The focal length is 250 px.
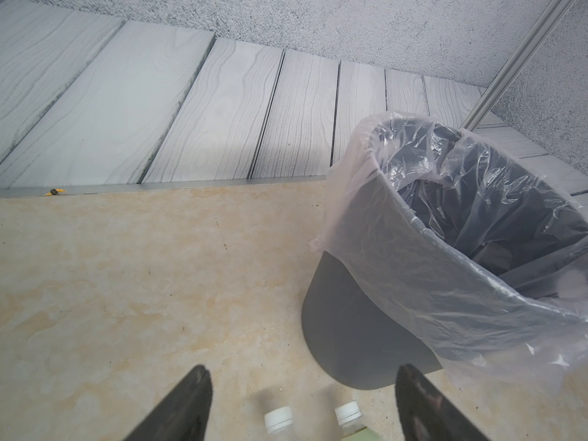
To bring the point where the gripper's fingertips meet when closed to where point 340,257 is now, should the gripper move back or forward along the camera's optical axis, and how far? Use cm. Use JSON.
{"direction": "forward", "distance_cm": 12.1}

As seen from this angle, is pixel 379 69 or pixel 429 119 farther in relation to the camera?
pixel 379 69

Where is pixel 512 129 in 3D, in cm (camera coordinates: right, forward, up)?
(69.9, 80.1, 27.2)

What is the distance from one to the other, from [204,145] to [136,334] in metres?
0.336

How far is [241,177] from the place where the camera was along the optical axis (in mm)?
530

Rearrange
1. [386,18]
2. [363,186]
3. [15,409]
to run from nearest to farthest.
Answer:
[363,186], [15,409], [386,18]

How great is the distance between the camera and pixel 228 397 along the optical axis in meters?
0.301

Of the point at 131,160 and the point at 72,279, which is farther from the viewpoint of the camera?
the point at 131,160

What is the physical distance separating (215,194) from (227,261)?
0.136 m

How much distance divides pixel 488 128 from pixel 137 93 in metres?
0.946

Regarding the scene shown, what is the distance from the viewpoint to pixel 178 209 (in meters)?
0.440

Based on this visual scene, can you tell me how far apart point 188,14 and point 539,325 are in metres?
0.714

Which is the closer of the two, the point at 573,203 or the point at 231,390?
the point at 573,203

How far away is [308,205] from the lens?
1.791 ft

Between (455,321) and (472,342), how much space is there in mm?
19

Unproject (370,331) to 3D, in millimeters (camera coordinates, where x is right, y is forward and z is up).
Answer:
(73, 234, -99)

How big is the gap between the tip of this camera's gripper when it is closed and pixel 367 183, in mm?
128

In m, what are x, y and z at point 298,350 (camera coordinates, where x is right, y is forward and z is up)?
(0.007, 0.363, -0.181)

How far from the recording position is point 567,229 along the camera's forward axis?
0.245 m

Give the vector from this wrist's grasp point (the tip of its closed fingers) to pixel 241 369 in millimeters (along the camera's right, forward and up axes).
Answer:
(-69, 230, -134)

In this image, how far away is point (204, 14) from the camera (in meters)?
0.543

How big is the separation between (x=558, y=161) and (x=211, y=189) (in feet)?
3.190

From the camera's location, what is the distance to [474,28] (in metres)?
0.750

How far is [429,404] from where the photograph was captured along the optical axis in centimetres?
7.0

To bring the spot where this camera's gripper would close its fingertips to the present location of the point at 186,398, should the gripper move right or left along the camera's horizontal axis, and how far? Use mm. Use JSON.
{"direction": "left", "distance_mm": 32}

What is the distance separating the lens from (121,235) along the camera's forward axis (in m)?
0.383

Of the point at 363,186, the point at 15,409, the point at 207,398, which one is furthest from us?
the point at 15,409
